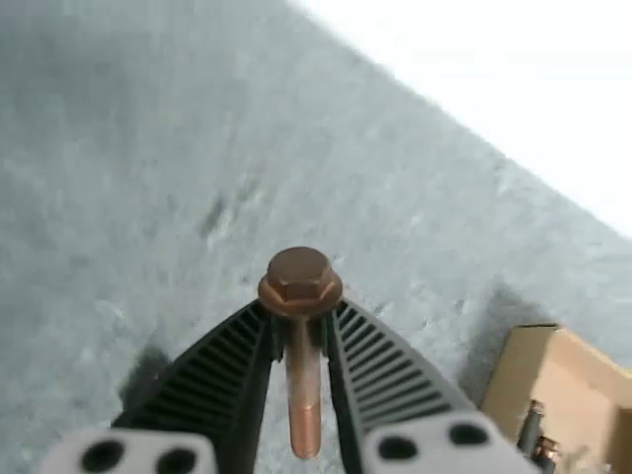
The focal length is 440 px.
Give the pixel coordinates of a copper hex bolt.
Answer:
(301,279)

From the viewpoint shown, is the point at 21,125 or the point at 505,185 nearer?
the point at 21,125

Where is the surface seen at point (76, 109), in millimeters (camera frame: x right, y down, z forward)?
(-181, -97, 338)

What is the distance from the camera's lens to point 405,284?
0.384 metres

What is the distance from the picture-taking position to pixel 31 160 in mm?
319

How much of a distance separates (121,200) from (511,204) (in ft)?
1.164

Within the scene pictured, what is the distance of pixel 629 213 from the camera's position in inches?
17.60

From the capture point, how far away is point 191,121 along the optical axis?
1.191ft

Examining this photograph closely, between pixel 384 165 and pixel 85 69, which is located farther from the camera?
pixel 384 165

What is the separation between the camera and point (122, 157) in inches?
13.37

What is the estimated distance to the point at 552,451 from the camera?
1.200 ft

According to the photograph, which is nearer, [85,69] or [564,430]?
[85,69]

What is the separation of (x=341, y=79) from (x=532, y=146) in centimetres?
19.3

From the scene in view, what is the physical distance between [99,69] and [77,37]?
0.032 meters

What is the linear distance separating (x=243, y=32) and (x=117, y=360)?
0.954ft

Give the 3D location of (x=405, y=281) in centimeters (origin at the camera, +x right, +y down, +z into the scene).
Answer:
(7.8, 3.8, 38.5)

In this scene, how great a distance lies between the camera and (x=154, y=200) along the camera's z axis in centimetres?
33.9

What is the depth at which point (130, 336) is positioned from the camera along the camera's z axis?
1.015 feet
